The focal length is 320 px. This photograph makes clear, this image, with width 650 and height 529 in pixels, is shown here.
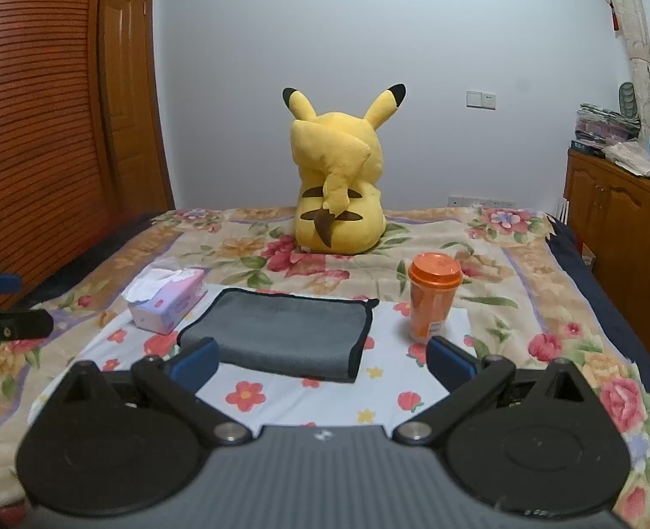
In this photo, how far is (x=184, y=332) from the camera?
48.8 centimetres

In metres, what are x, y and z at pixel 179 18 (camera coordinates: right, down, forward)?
(-0.947, -1.597, 1.399)

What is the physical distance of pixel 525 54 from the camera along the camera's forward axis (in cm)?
117.4

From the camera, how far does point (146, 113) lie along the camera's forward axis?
161.5 centimetres

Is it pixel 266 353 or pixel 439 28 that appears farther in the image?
pixel 439 28

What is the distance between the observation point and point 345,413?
14.85 inches

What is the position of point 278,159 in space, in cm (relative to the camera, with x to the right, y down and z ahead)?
(-27.6, -62.7, 179.2)

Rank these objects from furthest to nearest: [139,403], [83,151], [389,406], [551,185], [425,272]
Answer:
[551,185] → [83,151] → [425,272] → [389,406] → [139,403]

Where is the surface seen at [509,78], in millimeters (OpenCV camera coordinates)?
(1009, -1020, 1275)

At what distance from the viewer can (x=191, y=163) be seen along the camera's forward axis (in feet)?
6.26

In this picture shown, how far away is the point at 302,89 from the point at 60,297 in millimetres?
1547

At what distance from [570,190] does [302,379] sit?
1.87 metres

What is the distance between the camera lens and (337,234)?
2.548 ft

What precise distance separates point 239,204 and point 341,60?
1.11m

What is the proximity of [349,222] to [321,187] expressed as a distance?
11.5 centimetres

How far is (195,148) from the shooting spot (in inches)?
72.72

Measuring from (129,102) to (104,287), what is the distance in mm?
1454

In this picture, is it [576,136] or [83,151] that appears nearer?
[83,151]

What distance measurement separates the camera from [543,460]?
3.8 cm

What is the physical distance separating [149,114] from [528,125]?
2321 mm

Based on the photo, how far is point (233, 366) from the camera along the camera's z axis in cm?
45.9

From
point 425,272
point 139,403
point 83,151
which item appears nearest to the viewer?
point 139,403

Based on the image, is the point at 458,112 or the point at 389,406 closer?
the point at 389,406
